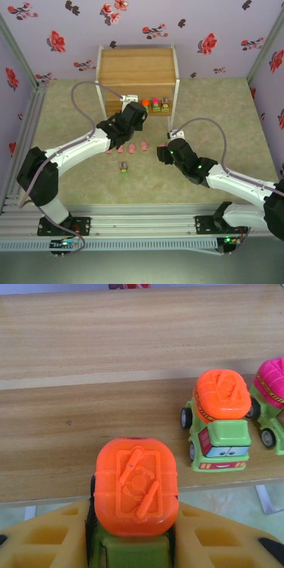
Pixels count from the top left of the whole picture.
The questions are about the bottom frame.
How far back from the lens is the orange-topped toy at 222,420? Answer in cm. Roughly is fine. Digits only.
12
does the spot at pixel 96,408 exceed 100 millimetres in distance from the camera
Yes
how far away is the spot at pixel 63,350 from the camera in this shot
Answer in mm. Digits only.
178
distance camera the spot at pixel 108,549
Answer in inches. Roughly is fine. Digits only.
3
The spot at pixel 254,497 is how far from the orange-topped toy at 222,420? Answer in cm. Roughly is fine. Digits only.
22
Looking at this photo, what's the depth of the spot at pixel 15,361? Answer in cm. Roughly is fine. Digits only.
17
